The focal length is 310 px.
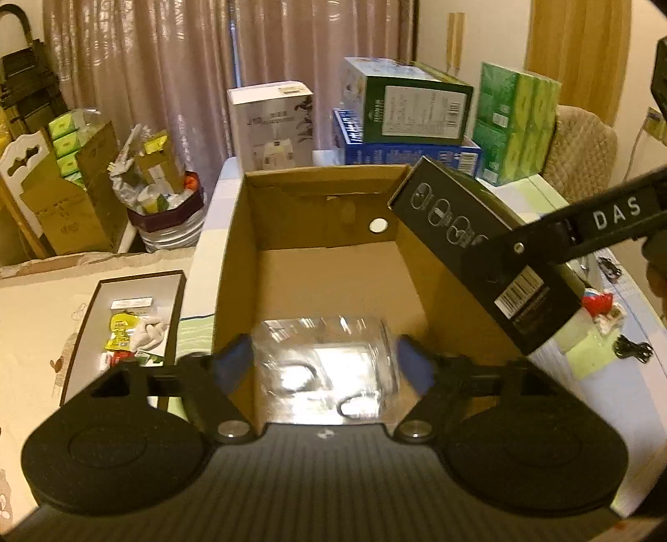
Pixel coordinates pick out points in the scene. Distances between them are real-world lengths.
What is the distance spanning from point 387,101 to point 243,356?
471mm

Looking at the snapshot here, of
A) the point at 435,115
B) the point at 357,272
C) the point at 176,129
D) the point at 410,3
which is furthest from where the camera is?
the point at 176,129

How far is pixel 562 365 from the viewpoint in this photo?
0.954ft

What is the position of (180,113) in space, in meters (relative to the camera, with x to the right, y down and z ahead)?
(-0.701, -0.728, 1.258)

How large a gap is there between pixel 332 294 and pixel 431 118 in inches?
13.88

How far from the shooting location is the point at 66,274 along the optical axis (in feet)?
2.525

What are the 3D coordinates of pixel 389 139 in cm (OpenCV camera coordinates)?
(11.2, -21.7, 50.4)

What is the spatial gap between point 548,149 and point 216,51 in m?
1.338

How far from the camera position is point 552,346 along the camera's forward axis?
1.027ft

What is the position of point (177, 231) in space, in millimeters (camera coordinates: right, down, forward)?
(-505, -112, 974)

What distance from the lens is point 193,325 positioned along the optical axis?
13.73 inches

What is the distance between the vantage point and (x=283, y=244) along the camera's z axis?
0.435 meters

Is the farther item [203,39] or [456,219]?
[203,39]

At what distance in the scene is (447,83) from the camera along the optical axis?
43.1 centimetres

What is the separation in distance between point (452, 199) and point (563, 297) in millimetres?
81

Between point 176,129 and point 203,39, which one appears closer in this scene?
point 203,39

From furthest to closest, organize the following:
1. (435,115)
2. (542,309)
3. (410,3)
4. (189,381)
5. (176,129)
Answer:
(176,129), (410,3), (435,115), (542,309), (189,381)

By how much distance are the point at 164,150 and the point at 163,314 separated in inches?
21.66

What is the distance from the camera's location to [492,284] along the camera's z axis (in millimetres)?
141

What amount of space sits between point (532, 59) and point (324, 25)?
95.5 centimetres

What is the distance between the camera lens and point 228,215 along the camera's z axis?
19.69 inches

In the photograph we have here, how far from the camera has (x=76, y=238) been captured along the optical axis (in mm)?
808

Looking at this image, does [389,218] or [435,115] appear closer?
[389,218]
